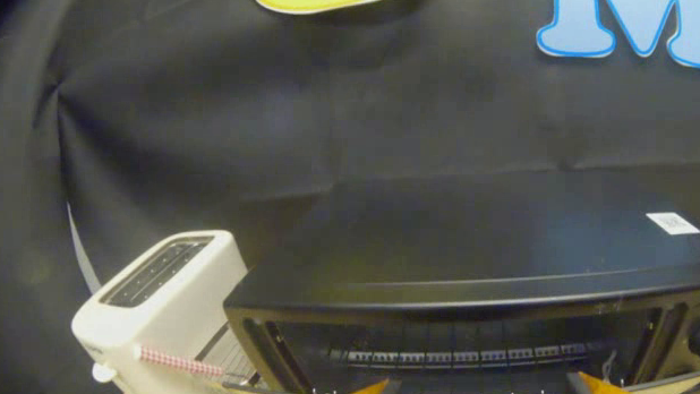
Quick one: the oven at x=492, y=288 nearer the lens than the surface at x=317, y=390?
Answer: yes
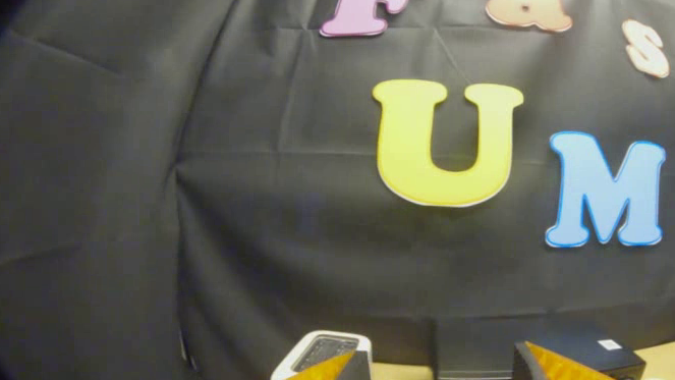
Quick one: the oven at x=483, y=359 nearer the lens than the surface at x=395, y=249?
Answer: yes
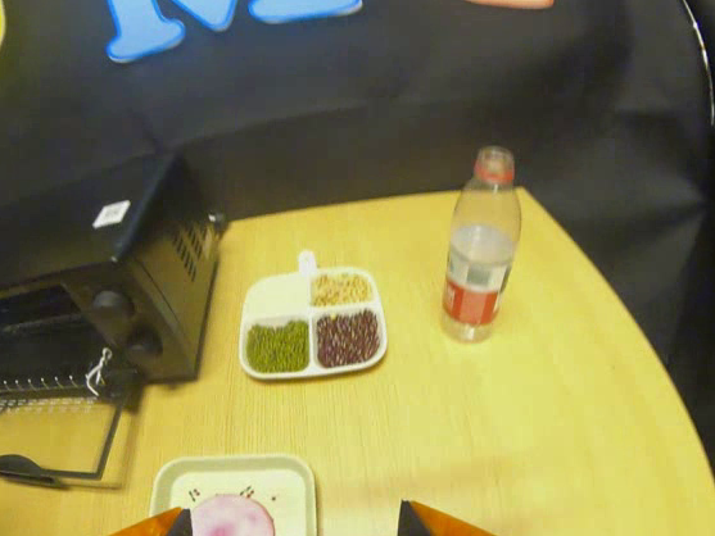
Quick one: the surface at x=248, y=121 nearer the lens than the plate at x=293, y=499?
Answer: no
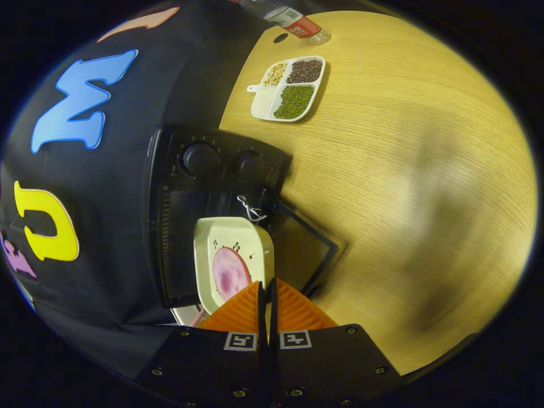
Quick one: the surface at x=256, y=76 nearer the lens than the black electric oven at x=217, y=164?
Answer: no
